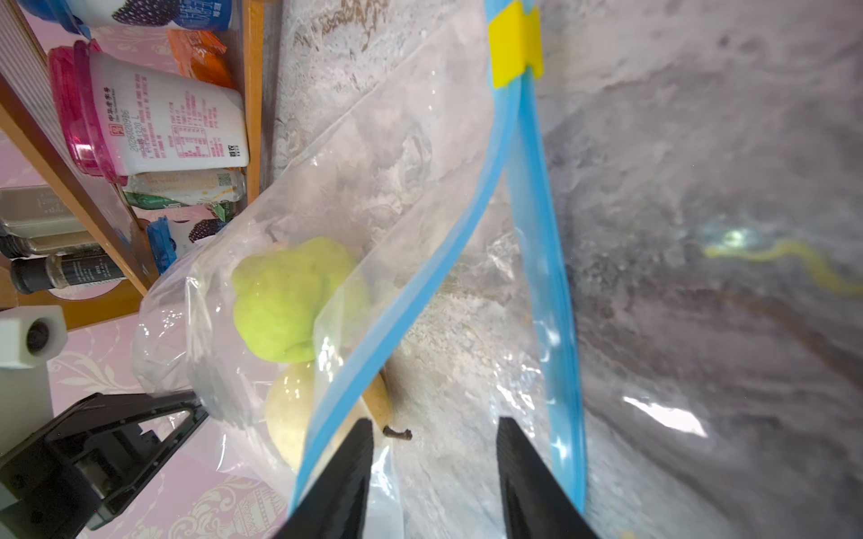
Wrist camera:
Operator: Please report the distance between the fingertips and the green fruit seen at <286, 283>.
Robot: 10.9 centimeters
